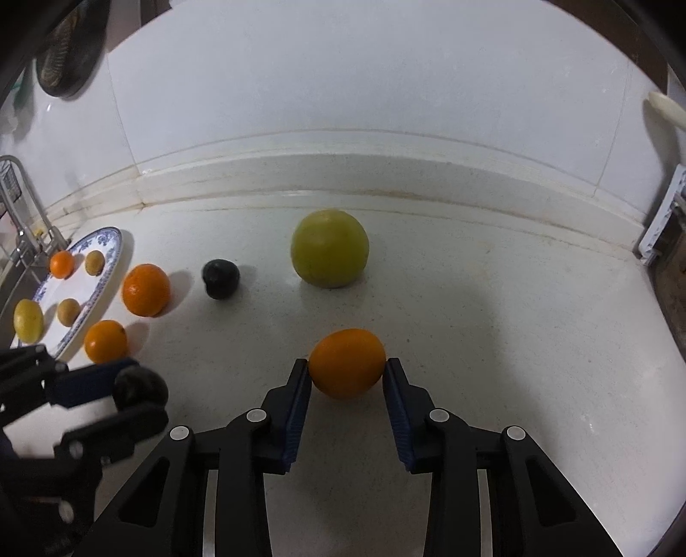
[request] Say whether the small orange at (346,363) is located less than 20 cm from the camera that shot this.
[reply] Yes
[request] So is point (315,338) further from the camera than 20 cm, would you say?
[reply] No
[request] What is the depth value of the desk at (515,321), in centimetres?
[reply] 14.9 cm
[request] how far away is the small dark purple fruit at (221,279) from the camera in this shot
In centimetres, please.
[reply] 15.5 cm
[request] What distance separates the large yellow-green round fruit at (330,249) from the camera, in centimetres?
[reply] 14.6 cm
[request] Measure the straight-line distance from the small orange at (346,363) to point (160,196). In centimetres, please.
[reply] 33.2 cm
